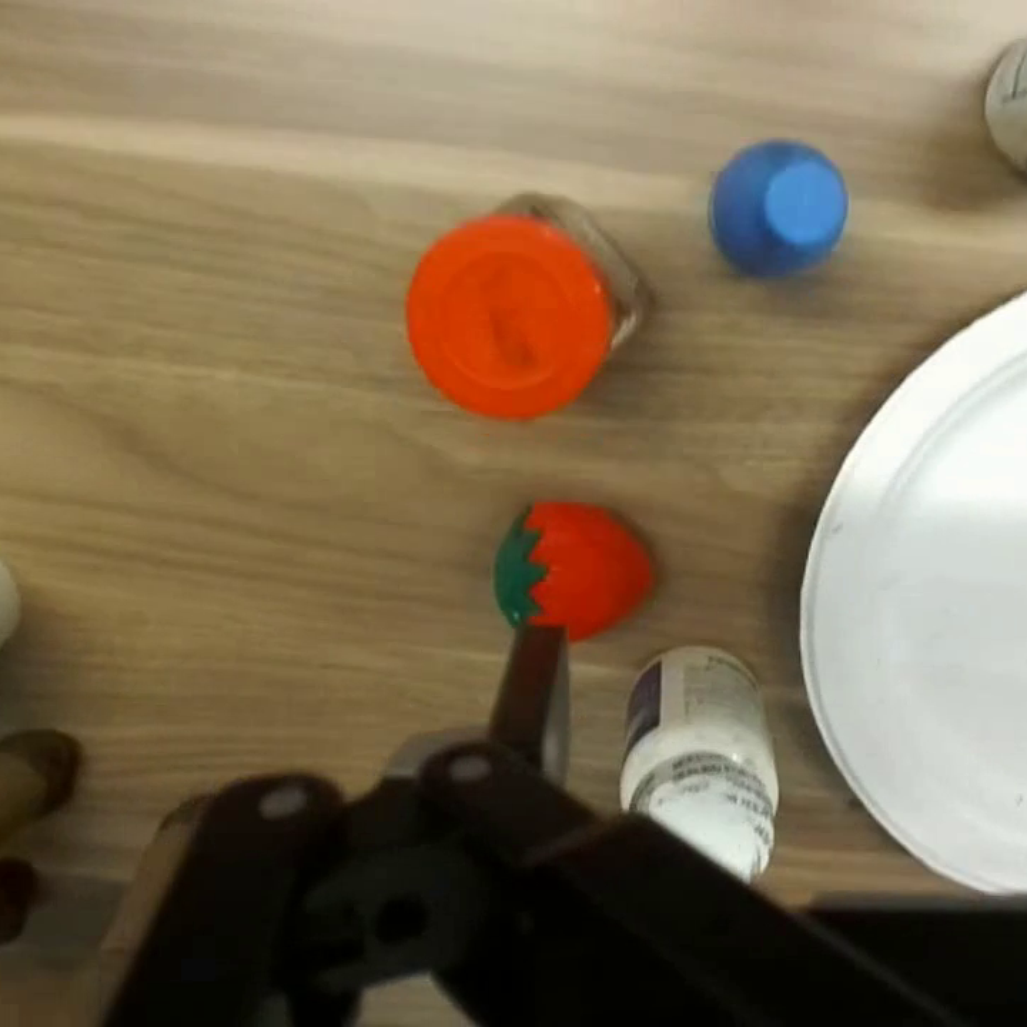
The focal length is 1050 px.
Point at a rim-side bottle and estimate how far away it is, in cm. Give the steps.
Pixel: (706, 743)
Opposite edges: (625, 752), (777, 770)
Apparent span = √((777 − 625)² + (770 − 752)²) = 153 px
Physical span ≈ 4.4 cm
Distance from the camera = focal length × physical span / apparent span = 1050 × 4.4 / 153 = 30.2 cm
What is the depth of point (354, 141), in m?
0.316
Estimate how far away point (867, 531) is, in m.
0.326
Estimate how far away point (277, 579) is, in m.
0.356
